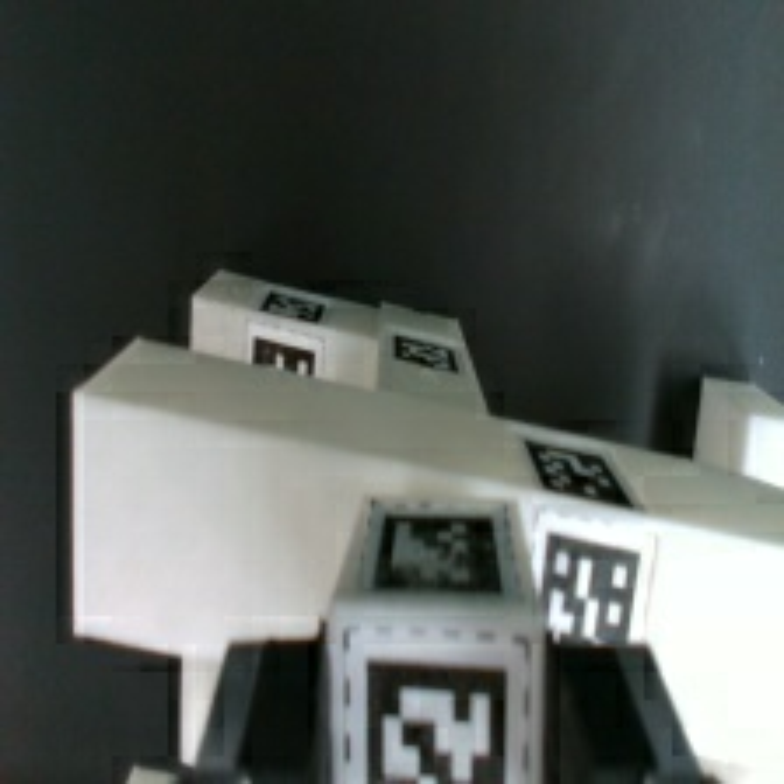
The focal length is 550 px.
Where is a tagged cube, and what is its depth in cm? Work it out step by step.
Pixel: (435, 631)
Edges: (330, 642), (540, 642)
Apparent size = 540 - 330 = 210 px
True size ~ 2.8 cm
Depth = focal length * true size / apparent size = 550 * 2.8 / 210 = 7.3 cm
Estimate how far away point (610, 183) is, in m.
0.205
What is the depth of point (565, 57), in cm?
19.8
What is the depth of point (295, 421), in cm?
11.6
